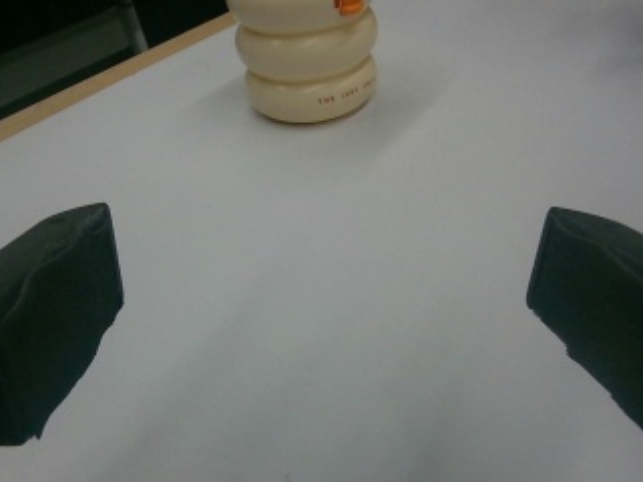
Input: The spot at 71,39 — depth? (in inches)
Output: 60.8 inches
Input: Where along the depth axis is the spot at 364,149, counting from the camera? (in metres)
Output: 0.299 metres
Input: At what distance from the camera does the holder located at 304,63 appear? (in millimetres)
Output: 289 millimetres
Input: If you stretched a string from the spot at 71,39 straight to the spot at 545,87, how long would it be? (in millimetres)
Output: 1746 millimetres
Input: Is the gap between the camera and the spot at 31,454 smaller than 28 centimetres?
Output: yes
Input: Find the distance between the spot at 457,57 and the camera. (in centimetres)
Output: 39.4 centimetres
